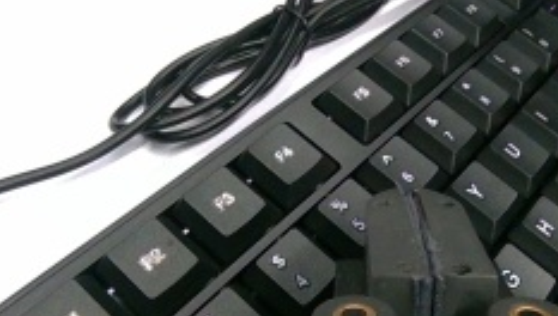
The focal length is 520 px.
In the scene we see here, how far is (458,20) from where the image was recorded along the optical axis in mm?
162

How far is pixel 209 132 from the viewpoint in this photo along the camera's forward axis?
0.508 ft

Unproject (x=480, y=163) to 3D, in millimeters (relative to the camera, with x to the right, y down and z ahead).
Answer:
(52, 1, 130)

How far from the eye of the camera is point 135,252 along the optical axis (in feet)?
0.36

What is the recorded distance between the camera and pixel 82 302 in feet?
0.34

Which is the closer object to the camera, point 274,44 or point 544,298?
point 544,298

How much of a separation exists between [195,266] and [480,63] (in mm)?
102

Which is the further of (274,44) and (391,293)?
(274,44)

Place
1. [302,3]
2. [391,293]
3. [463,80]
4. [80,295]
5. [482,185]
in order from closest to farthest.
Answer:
[391,293]
[80,295]
[482,185]
[463,80]
[302,3]

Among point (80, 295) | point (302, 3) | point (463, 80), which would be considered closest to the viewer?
point (80, 295)

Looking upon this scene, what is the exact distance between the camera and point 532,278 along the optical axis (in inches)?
4.36

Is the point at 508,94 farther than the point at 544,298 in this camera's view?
Yes

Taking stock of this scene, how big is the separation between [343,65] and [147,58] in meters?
0.06

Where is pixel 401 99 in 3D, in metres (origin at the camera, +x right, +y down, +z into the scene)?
(0.034, -0.016, 0.144)

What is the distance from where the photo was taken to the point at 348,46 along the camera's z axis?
183 millimetres

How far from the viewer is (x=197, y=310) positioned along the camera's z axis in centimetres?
10.6

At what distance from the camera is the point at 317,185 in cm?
12.6

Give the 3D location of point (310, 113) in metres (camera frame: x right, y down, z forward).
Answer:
(0.009, -0.011, 0.138)

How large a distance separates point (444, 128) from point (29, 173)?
103mm

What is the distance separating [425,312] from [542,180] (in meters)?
0.08

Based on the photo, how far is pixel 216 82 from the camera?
0.547 ft

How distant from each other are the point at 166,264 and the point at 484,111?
9.2 centimetres
